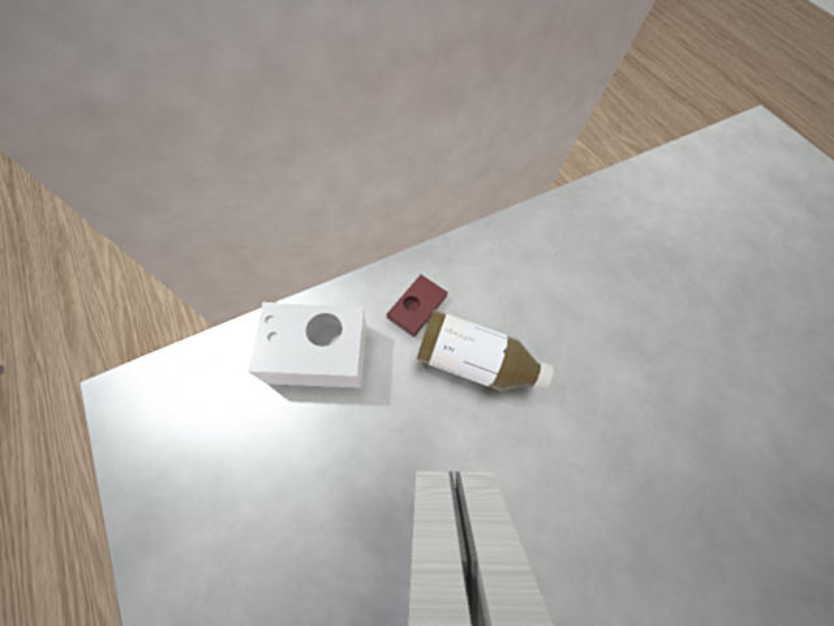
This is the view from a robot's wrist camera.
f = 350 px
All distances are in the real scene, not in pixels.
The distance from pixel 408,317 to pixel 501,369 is 13 centimetres.
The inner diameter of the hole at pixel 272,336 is 1 centimetre.
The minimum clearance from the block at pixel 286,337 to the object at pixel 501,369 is 6 centimetres.
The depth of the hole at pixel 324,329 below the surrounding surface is 3 centimetres.
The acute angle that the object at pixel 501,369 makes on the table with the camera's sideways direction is 20°.
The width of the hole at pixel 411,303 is 2 centimetres.
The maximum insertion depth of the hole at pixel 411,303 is 1 centimetre.
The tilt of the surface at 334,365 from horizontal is 0°.
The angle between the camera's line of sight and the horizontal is 65°.
